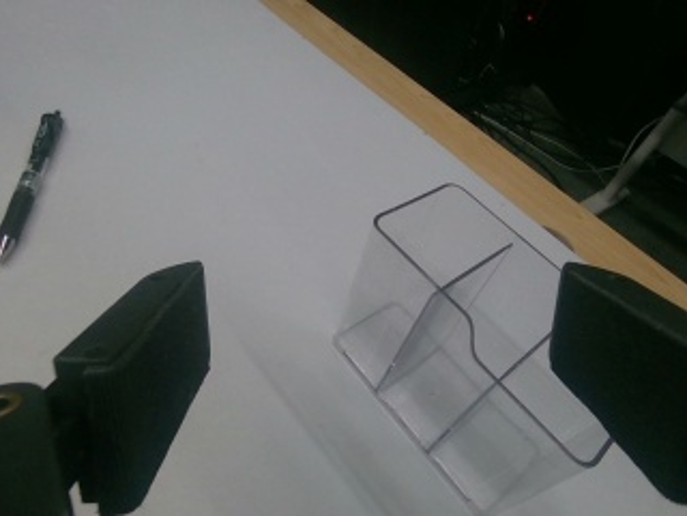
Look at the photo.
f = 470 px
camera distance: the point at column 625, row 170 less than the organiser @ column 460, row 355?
nope

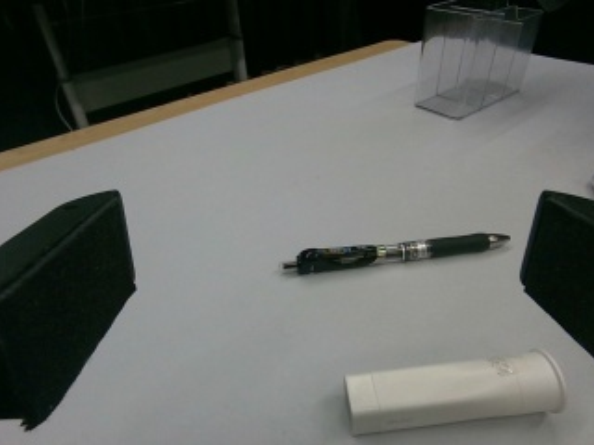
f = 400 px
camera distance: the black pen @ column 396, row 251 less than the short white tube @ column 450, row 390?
nope

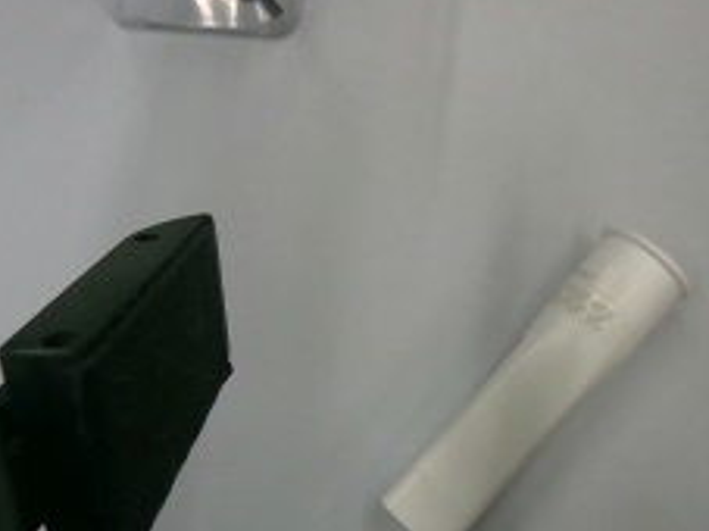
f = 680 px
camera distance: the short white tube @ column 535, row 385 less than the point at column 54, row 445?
nope

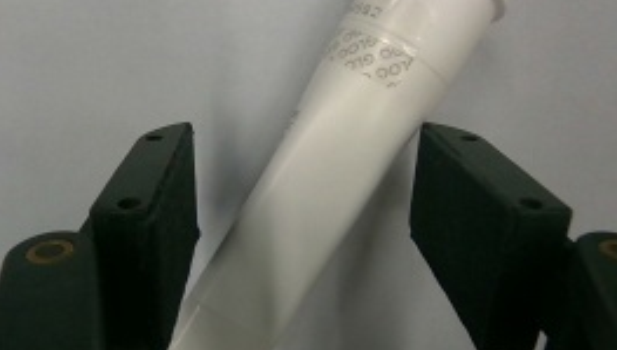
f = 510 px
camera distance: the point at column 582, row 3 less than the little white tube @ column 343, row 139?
nope

